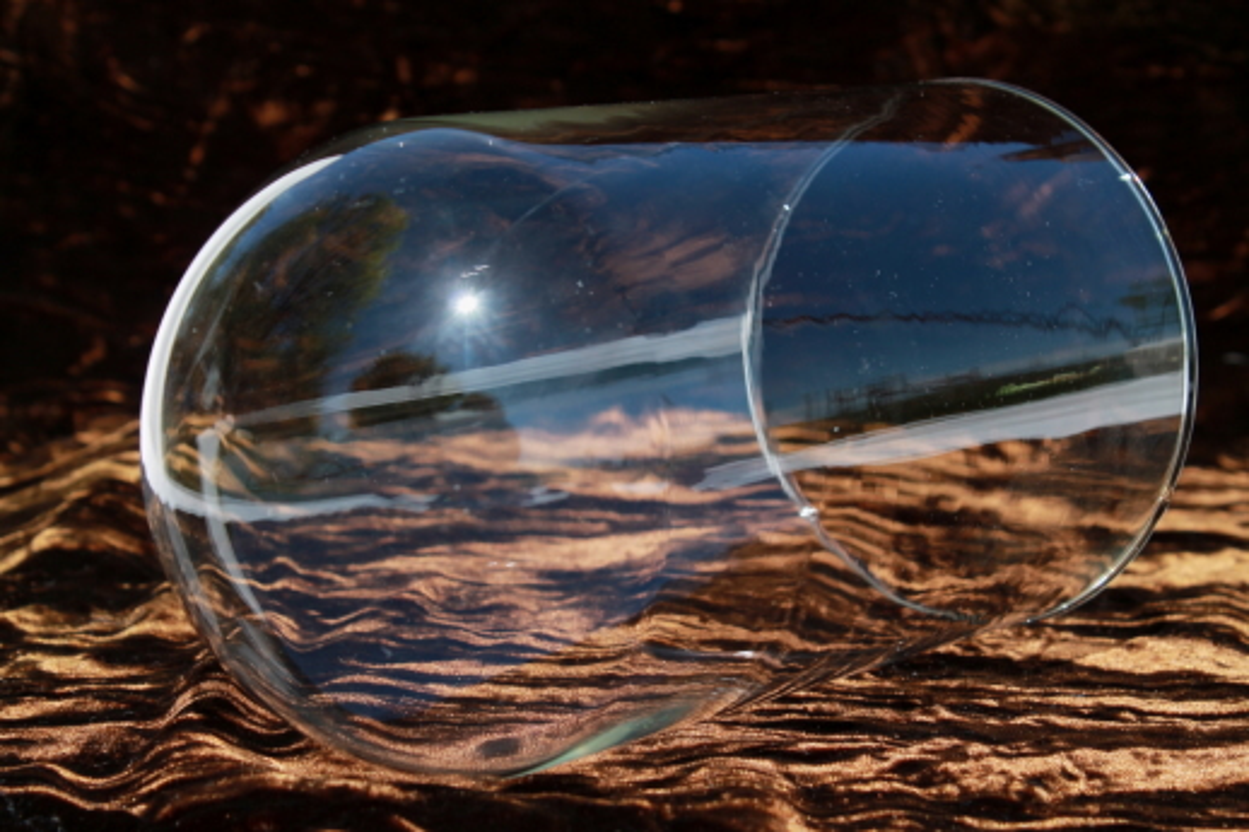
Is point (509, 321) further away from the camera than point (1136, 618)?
no

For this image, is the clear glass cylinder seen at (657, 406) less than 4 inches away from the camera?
no

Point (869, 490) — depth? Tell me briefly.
The depth is 8.6 inches.

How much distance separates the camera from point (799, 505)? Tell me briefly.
8.5 inches, roughly.

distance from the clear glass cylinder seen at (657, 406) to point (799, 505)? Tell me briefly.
I'd say 0.8 inches.

